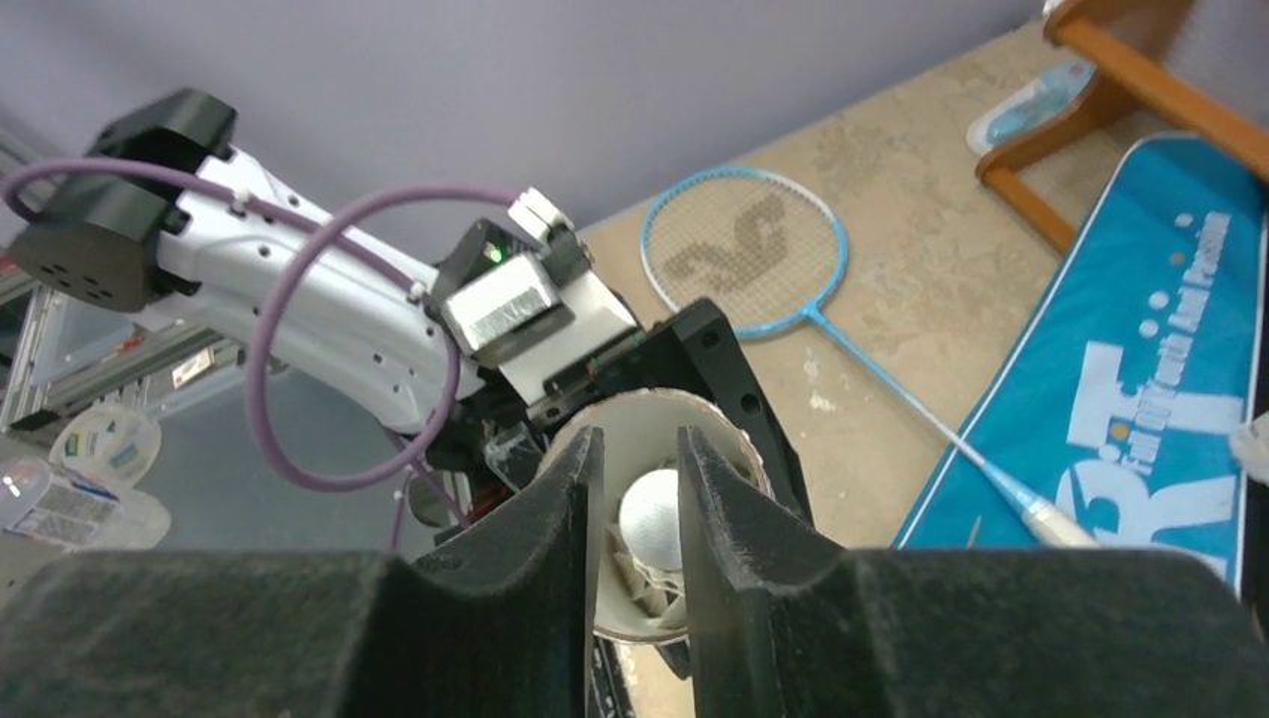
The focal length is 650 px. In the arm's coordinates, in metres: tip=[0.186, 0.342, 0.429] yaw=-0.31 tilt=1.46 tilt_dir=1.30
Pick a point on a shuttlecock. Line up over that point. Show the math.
Shuttlecock: at (650, 501)
Spot straight below the gripper: (797, 667)
Offset right in the picture ≈ -0.003 m
Offset up in the picture ≈ -0.008 m (measured parallel to the ground, though from here the point appears above the landing spot)
Picture right, in the arm's axes = (cos(yaw), sin(yaw)) = (cos(-0.31), sin(-0.31)) = (0.952, -0.305)
Picture up, in the arm's axes = (-sin(yaw), cos(yaw)) = (0.305, 0.952)
Move = offset right · picture right + offset up · picture up = -0.003 · (0.952, -0.305) + (-0.008) · (0.305, 0.952) = (-0.005, -0.007) m
New position = tip + move = (0.186, 0.342) + (-0.005, -0.007) = (0.181, 0.335) m
Length of the move = √((-0.005)² + (-0.007)²) = 0.009 m
Lined up before the move (within 0.02 m)? 0.009 < 0.02, so yes
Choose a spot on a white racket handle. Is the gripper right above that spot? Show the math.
White racket handle: at (1051, 524)
Spot straight below the gripper: (797, 667)
Offset right in the picture ≈ 0.191 m
Offset up in the picture ≈ 0.084 m
Picture right, in the arm's axes = (cos(yaw), sin(yaw)) = (cos(-0.31), sin(-0.31)) = (0.952, -0.305)
Picture up, in the arm's axes = (-sin(yaw), cos(yaw)) = (0.305, 0.952)
Move = offset right · picture right + offset up · picture up = 0.191 · (0.952, -0.305) + 0.084 · (0.305, 0.952) = (0.207, 0.022) m
New position = tip + move = (0.186, 0.342) + (0.207, 0.022) = (0.393, 0.364) m
Length of the move = √(0.207² + 0.022²) = 0.208 m
Lined up (within 0.02 m)? 0.208 ≥ 0.02, so no
